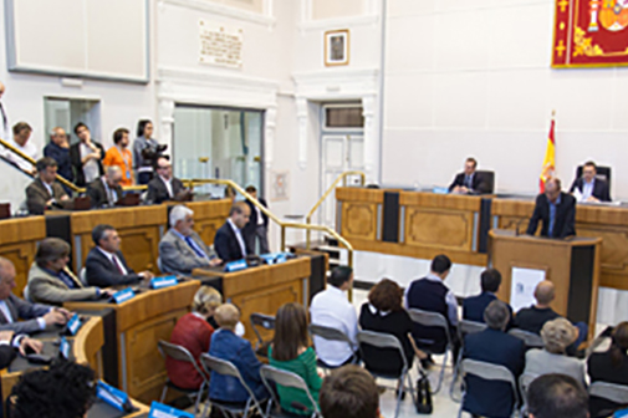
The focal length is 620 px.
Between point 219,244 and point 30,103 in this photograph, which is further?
point 30,103

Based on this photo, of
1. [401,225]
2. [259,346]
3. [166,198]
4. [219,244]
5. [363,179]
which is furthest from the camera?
[363,179]

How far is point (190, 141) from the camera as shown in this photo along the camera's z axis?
10.7 metres

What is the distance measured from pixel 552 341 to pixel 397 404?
1581mm

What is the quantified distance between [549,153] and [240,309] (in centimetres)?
582

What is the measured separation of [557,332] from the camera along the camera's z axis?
3.34m

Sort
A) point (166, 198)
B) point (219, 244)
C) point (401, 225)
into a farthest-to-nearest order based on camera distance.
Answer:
1. point (401, 225)
2. point (166, 198)
3. point (219, 244)

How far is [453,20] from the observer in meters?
10.1

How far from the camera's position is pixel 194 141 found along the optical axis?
35.3 ft

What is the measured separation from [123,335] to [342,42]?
8.43 m

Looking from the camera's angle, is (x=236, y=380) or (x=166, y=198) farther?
(x=166, y=198)

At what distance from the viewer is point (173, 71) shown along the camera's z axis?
989 cm

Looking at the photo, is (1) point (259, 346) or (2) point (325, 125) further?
(2) point (325, 125)

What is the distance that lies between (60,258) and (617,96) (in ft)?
25.6

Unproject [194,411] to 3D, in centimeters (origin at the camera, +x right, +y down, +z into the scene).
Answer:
(-88, 149, 450)

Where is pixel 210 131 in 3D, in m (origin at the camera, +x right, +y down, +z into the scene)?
(-1.81, -1.36, 11.04)

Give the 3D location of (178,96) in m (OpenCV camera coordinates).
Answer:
(-2.14, -1.77, 9.98)

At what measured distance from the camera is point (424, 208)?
27.1 ft

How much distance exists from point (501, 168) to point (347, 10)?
13.5 ft

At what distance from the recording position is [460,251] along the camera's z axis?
7.98 meters

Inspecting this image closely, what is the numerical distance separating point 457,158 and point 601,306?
3.88 m

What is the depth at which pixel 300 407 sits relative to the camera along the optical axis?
3.57 m

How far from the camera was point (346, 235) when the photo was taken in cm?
917
